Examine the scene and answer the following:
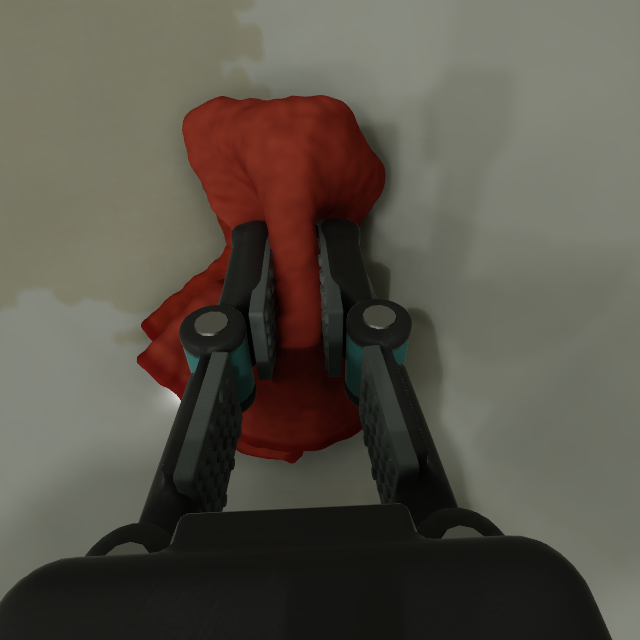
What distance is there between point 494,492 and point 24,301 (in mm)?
188

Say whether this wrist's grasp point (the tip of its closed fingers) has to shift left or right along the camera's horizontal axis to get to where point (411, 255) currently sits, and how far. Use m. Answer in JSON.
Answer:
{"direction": "right", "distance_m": 0.040}

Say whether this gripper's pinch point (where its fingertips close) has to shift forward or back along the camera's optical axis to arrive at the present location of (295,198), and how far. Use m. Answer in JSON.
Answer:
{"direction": "back", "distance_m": 0.017}

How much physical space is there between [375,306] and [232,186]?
0.07 meters

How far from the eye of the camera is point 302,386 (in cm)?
12.9

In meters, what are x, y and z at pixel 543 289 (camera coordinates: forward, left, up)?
(0.165, -0.082, 0.011)

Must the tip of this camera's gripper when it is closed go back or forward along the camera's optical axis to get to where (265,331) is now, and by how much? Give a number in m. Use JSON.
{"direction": "back", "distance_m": 0.026}

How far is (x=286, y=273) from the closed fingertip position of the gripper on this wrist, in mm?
11

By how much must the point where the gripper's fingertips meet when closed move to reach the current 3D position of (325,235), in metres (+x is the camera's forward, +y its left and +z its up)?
(-0.005, -0.008, 0.012)

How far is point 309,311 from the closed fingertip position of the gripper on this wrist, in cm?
1.4

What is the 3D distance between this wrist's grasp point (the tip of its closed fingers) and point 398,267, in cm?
4.5

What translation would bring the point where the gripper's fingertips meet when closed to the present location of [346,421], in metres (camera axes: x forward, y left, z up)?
(0.011, -0.015, -0.045)

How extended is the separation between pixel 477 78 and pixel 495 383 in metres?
0.11

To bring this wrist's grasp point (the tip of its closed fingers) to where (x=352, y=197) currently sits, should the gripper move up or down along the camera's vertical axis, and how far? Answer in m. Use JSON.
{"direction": "up", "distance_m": 0.025}

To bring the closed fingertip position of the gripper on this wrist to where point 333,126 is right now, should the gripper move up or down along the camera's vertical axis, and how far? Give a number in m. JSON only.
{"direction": "up", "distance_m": 0.040}

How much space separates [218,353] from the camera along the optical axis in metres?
0.10

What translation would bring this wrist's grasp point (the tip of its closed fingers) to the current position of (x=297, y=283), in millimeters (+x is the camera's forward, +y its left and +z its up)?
(-11, 0, -2)

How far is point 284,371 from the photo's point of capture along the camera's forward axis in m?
0.13

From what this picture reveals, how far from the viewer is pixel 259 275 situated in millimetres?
117

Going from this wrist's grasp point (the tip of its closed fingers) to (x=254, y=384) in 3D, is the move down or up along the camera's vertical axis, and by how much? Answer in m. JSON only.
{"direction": "down", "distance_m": 0.029}
